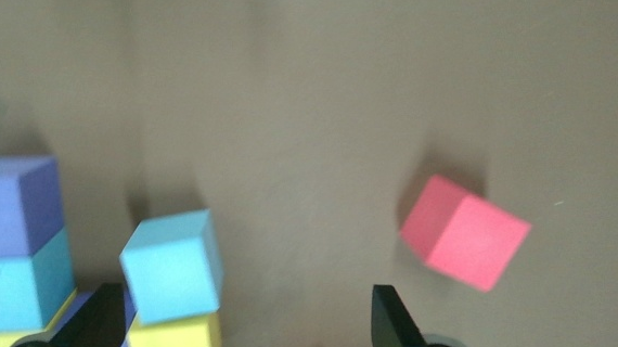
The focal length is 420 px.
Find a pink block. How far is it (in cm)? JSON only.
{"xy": [462, 236], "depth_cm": 31.4}
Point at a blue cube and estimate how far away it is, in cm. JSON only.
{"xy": [2, 294], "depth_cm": 29.8}
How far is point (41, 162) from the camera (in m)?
0.324
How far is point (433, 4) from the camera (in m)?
0.334
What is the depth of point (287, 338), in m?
0.390
